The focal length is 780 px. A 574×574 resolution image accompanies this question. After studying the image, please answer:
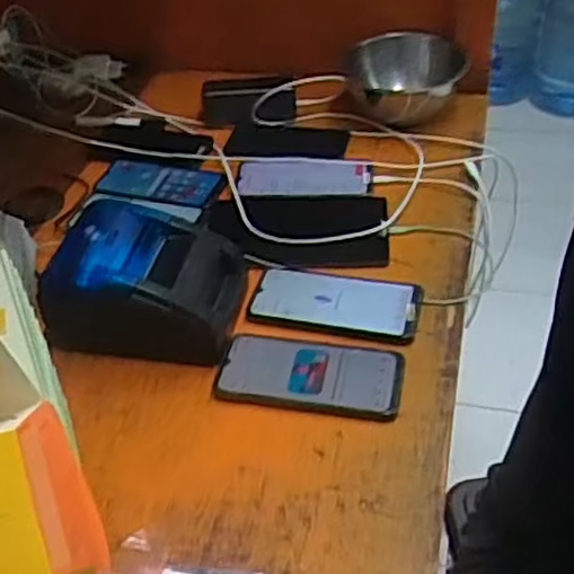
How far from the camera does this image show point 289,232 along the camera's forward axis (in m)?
0.91

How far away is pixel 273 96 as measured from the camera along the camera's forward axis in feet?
3.49

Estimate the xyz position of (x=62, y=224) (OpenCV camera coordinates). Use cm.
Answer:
(-28.0, -7.8, 96.7)

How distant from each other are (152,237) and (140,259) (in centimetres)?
4.0

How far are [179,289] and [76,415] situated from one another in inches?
6.17

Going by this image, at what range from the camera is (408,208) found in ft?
3.06

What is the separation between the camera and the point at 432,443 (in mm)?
678

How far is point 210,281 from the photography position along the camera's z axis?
776 millimetres

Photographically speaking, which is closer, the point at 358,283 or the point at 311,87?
the point at 358,283

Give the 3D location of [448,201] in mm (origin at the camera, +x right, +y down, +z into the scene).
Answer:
(197, -105, 962)

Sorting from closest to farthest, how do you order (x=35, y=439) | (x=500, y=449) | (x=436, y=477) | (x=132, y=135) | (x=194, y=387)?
(x=35, y=439), (x=436, y=477), (x=194, y=387), (x=132, y=135), (x=500, y=449)

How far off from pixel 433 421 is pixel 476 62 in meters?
0.56

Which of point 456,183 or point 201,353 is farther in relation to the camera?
point 456,183

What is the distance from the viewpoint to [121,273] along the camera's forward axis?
74.5cm

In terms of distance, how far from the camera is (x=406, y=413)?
0.70m

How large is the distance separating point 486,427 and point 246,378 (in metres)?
1.29

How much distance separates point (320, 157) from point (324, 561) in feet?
1.90

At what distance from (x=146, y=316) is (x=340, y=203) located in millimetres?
329

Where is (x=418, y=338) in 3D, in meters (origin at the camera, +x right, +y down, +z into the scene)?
(0.131, 0.051, 0.779)

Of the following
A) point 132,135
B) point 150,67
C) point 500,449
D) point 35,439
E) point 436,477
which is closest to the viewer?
point 35,439

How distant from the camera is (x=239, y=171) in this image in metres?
1.01

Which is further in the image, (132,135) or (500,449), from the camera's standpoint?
(500,449)

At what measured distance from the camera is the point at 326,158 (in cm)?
103.0
